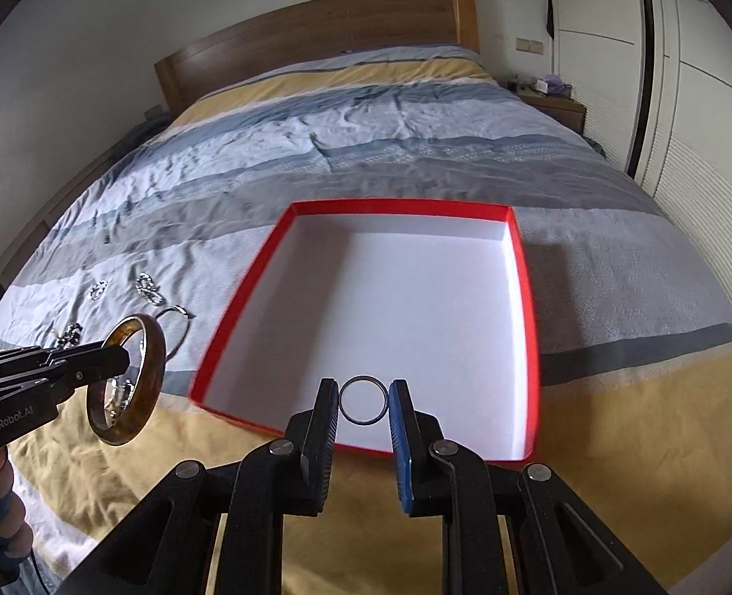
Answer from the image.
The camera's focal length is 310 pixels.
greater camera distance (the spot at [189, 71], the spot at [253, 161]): spot at [189, 71]
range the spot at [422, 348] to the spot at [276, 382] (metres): 0.106
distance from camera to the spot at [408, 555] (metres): 0.120
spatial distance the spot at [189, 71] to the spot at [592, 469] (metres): 2.200
